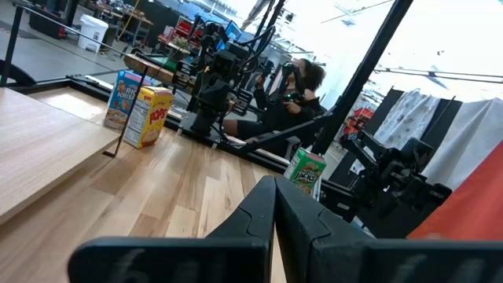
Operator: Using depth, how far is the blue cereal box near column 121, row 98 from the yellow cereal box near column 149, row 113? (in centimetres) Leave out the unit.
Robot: 8.5
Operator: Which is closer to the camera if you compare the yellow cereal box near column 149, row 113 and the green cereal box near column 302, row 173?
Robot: yellow cereal box
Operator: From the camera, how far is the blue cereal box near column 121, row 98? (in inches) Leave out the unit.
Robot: 21.8
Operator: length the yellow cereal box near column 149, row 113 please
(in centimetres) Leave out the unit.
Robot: 13.4
